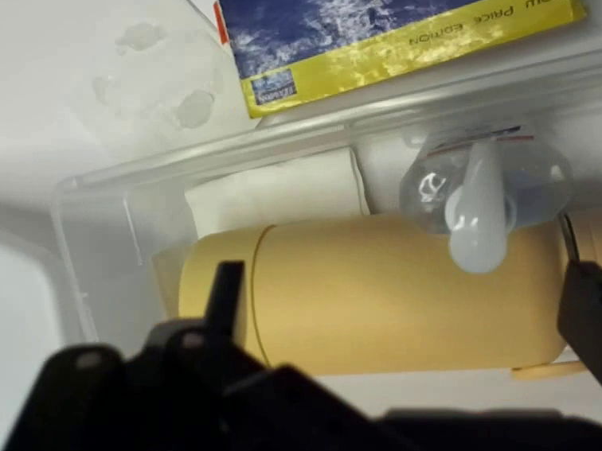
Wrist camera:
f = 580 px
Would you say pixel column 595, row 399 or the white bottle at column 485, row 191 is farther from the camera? Pixel column 595, row 399.
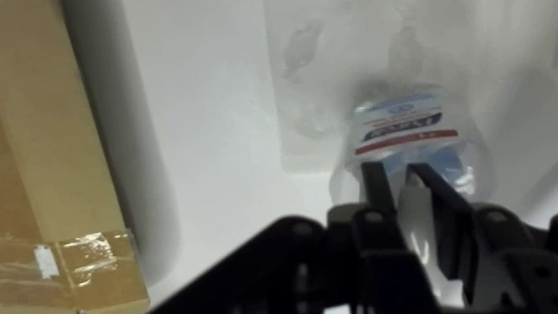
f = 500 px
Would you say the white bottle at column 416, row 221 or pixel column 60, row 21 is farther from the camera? Pixel column 60, row 21.
